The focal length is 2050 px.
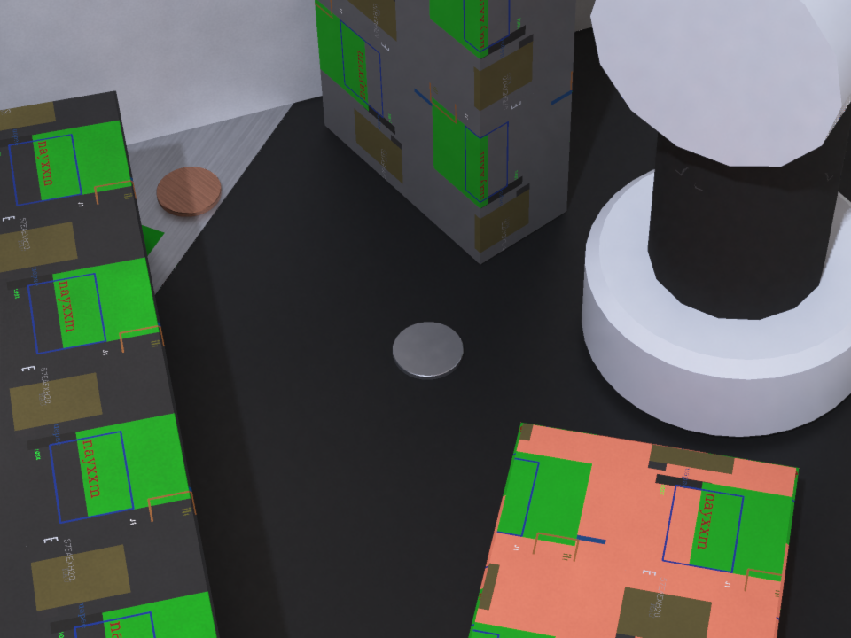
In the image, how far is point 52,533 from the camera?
0.51 meters

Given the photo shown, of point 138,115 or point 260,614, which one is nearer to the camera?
point 260,614

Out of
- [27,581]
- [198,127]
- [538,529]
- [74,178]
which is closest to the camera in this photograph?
[27,581]

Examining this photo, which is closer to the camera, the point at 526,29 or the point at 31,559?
the point at 31,559

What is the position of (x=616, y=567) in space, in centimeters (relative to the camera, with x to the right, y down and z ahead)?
(5.1, 6.6, 54.2)

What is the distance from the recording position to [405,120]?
0.65 metres

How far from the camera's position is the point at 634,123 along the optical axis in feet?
2.28

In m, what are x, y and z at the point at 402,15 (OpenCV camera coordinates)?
(-0.007, -0.091, 0.612)

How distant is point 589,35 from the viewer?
2.377 ft

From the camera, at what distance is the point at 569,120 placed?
637mm

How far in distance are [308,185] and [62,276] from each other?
13.2cm

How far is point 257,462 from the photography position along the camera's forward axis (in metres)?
0.61

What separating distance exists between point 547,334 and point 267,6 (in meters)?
0.14

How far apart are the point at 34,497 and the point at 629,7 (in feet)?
0.64

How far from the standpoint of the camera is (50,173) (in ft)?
1.95

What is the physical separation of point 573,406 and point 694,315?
49 millimetres

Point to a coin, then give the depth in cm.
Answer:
(189, 191), 67.6 cm

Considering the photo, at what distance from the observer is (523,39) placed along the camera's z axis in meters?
0.59
